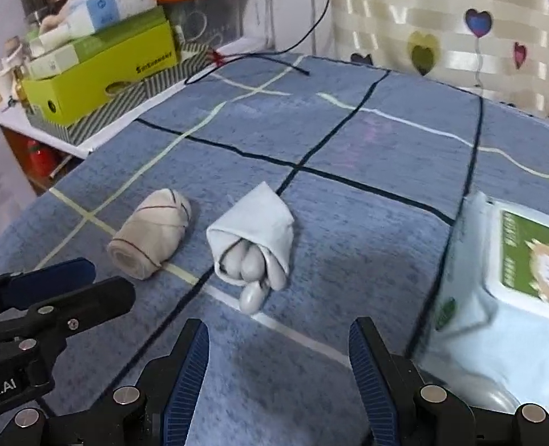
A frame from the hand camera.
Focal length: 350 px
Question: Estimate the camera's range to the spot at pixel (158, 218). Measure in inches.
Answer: In camera coordinates, the spot at pixel (158, 218) has a depth of 10.7 inches.

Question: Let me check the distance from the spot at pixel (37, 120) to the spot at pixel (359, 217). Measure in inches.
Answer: The distance separating the spot at pixel (37, 120) and the spot at pixel (359, 217) is roughly 23.1 inches.

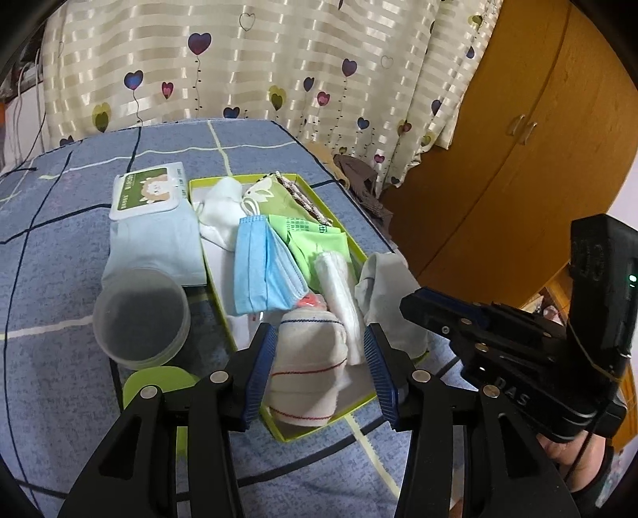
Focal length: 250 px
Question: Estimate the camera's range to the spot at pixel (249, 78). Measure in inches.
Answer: In camera coordinates, the spot at pixel (249, 78) has a depth of 18.8 inches.

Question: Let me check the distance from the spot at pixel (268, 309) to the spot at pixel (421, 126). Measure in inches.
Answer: The distance separating the spot at pixel (268, 309) and the spot at pixel (421, 126) is roughly 34.8 inches.

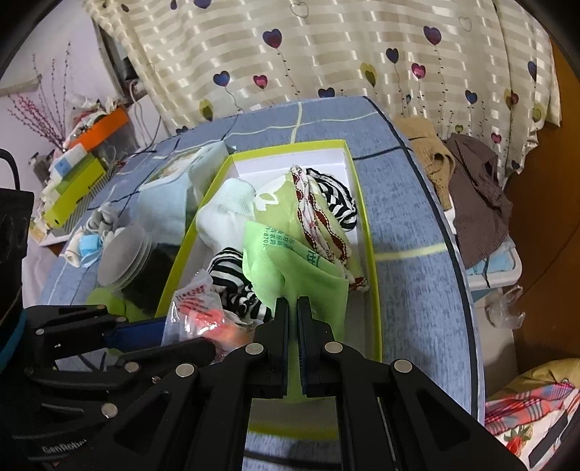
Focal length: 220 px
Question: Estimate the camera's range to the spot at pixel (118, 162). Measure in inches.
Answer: In camera coordinates, the spot at pixel (118, 162) has a depth of 23.4 inches.

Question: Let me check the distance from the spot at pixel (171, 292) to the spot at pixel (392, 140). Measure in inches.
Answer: The distance separating the spot at pixel (171, 292) and the spot at pixel (392, 140) is roughly 12.6 inches.

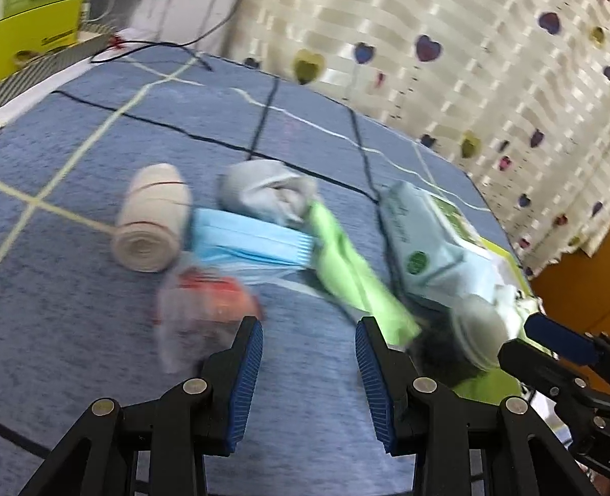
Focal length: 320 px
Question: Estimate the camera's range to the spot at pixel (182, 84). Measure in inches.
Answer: In camera coordinates, the spot at pixel (182, 84) has a depth of 15.0 inches.

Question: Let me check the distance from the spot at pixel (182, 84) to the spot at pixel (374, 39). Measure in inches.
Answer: The distance separating the spot at pixel (182, 84) and the spot at pixel (374, 39) is roughly 15.4 inches.

